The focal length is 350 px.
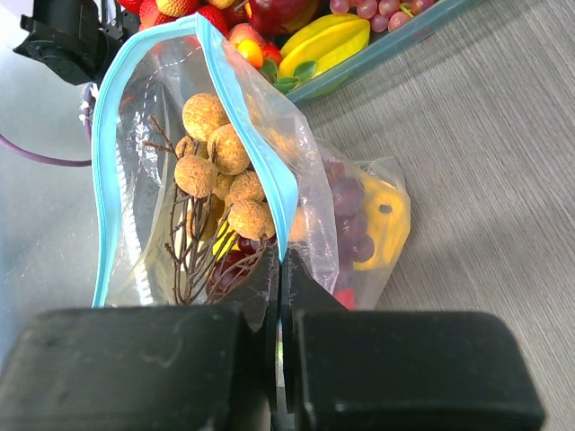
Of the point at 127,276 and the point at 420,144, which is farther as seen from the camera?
the point at 420,144

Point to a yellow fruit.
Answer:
(391,220)

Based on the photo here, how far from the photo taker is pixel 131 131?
0.621ft

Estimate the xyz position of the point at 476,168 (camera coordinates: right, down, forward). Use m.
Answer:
(0.160, -0.040, 0.297)

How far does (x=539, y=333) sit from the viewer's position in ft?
0.884

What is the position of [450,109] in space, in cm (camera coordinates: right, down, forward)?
(14.3, -9.3, 31.0)

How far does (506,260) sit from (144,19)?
0.390m

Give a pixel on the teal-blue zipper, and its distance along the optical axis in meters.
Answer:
(241, 120), 0.126 meters

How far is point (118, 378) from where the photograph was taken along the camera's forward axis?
0.102 feet

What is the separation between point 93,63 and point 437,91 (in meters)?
0.366

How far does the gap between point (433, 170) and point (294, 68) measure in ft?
0.508

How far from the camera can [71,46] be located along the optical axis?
0.360 meters

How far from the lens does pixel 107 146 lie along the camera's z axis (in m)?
0.185

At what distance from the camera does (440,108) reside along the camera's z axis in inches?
12.34

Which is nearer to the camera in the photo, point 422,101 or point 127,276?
point 127,276

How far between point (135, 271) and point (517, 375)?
0.593 ft

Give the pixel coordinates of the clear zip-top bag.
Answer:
(350, 193)

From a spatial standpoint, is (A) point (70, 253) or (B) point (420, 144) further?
(A) point (70, 253)

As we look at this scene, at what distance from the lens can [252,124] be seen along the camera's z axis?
130 mm

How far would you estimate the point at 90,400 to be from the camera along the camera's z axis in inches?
1.18
